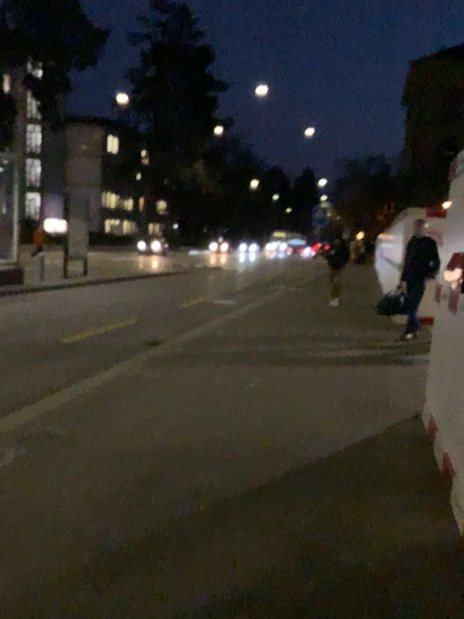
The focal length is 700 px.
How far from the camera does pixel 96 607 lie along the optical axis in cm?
254

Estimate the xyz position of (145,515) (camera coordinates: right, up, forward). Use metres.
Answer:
(-0.43, -1.02, 3.42)

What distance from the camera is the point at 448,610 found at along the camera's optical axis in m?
2.71

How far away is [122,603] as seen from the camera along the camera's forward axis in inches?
101

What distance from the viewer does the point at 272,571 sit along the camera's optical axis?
9.58ft

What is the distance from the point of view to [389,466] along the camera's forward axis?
4.44m

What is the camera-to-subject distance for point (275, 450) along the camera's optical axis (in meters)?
4.65

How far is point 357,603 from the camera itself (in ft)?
8.87

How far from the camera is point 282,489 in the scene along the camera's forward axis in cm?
390

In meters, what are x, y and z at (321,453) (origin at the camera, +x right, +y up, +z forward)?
(0.59, -0.95, 4.62)

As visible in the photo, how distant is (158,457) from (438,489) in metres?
1.69

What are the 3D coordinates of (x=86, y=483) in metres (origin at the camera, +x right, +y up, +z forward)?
(-0.80, -0.96, 3.83)

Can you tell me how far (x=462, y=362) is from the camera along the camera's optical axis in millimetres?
3933
